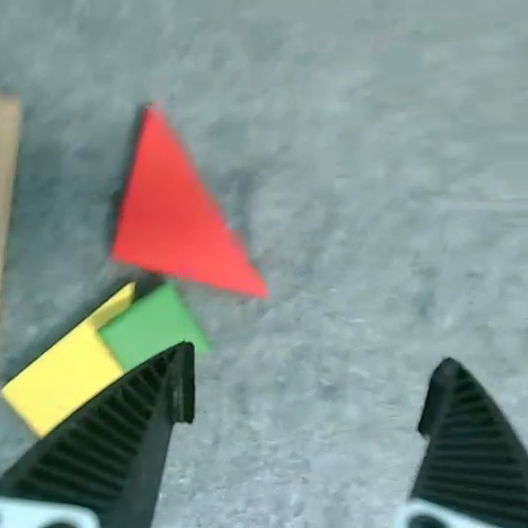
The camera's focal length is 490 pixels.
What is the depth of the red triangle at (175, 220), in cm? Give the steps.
True size ≈ 5.1 cm
Endpoints: (113, 257), (214, 197)
Size in pixels = √((214 - 113)² + (257 - 197)²) = 117 px
Depth = focal length × true size / size in pixels = 490 × 5.1 / 117 = 21.4 cm
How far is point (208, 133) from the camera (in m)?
0.220
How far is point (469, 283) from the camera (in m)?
0.230
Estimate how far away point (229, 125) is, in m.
0.221
